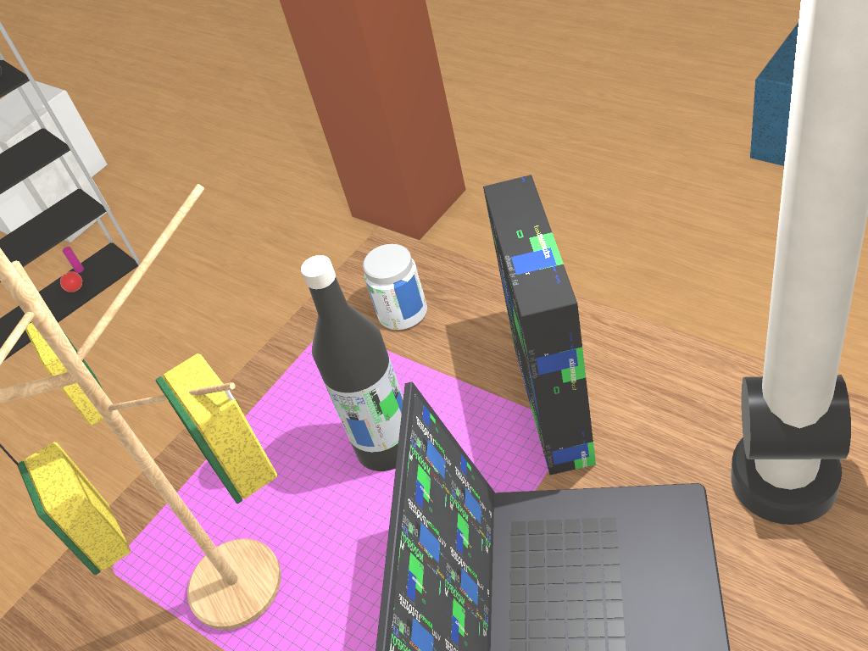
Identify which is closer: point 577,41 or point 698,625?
point 698,625

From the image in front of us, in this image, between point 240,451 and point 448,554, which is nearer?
point 240,451

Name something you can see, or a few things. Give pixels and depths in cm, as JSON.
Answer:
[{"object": "bottle", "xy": [354, 370], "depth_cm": 95.8}, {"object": "box", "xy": [542, 323], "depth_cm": 86.4}]

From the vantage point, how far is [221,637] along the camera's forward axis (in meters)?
0.987

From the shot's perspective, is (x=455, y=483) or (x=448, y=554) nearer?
(x=448, y=554)

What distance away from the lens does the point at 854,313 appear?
7.140ft

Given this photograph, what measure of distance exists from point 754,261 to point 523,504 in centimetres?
155.4

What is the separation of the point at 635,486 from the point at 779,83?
68.27 inches

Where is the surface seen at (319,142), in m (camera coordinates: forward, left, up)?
(3.066, 0.376, 0.603)

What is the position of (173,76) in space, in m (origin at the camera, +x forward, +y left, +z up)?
(3.551, 0.996, 0.951)

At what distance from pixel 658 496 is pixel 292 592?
0.407 meters

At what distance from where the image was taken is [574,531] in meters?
0.977

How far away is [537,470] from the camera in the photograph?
1.052 metres

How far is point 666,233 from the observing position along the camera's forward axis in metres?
2.473

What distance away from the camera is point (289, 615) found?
38.93 inches

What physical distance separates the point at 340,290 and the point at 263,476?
0.228 meters

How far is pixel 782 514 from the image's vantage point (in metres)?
0.935

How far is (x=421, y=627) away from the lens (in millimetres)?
783
